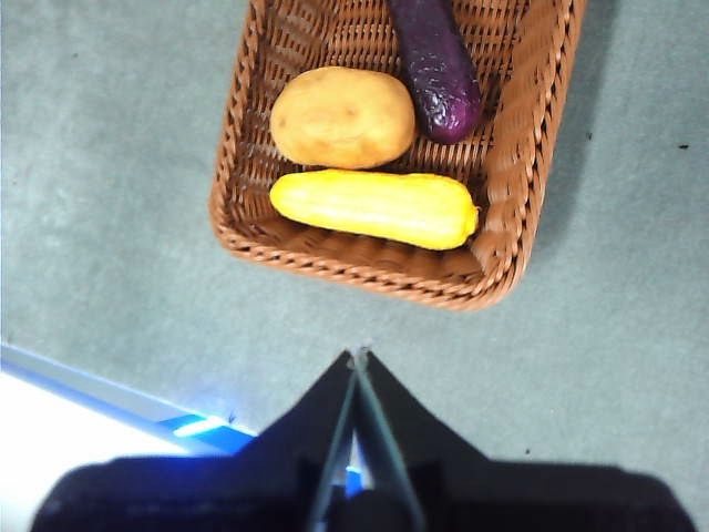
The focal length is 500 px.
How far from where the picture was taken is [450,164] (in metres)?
0.329

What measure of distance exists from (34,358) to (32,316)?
0.036m

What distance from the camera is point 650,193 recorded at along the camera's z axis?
0.304 meters

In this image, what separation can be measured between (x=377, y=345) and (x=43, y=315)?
290mm

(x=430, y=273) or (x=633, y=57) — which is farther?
(x=633, y=57)

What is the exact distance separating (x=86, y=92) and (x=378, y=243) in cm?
28.8

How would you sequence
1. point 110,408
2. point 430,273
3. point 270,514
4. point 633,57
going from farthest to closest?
1. point 110,408
2. point 633,57
3. point 430,273
4. point 270,514

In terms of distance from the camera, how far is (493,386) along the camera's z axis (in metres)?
0.326

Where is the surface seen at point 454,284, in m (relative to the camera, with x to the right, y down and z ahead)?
(0.050, 0.011, 0.270)

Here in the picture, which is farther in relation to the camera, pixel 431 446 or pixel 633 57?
pixel 633 57

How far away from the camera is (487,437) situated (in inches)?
12.85

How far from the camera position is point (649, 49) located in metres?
0.306

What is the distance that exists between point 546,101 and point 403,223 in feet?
0.325

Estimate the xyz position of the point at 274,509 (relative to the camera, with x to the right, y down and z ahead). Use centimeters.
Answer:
(-0.9, 2.6, 5.3)

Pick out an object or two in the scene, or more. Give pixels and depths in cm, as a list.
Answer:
- basket (522, 166): 26.6 cm
- corn (374, 208): 29.5 cm
- desk (110, 223): 40.8 cm
- potato (341, 118): 28.3 cm
- eggplant (434, 63): 28.8 cm

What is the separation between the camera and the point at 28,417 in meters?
0.420

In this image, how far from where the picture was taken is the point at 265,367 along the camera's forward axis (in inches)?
14.54

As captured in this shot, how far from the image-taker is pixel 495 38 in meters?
0.321
